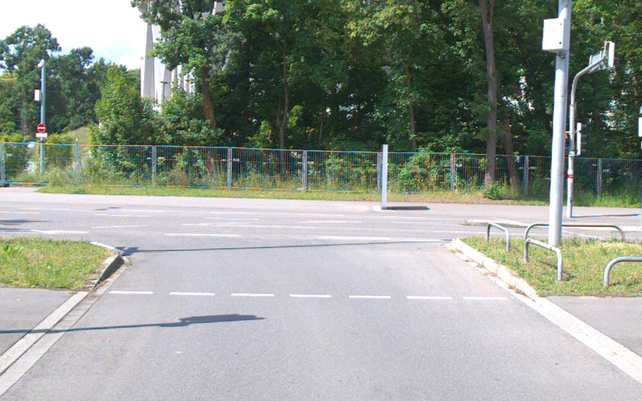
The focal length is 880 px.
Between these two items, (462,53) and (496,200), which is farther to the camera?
(462,53)

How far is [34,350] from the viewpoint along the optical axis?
7.20m

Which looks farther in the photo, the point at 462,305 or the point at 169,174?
the point at 169,174

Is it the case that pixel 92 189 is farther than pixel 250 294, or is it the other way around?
pixel 92 189

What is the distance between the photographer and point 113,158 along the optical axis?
43014 millimetres

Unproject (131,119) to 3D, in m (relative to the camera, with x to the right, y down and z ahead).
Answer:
(-9.01, -3.68, 42.37)

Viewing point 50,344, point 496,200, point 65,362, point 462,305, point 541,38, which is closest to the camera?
point 65,362

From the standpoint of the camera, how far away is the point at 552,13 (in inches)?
1673

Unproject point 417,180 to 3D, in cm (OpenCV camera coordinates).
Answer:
(463, -94, 4195)

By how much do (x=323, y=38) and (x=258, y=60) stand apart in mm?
10383

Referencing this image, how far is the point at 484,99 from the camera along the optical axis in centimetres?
4259

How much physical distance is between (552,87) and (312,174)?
1221cm

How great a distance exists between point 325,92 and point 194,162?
753 centimetres

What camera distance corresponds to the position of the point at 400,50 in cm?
4278

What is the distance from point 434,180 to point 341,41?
9466 mm

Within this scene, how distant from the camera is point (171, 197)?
123 feet

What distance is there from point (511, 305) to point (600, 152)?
115 ft

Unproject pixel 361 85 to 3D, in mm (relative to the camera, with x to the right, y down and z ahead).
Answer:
(2102, -5733, 46015)

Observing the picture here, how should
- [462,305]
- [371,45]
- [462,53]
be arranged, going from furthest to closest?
[371,45] → [462,53] → [462,305]

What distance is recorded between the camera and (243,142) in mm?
46098

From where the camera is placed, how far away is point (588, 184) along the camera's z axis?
140 feet

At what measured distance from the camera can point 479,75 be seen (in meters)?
38.6

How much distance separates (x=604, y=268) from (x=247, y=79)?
34.7 m
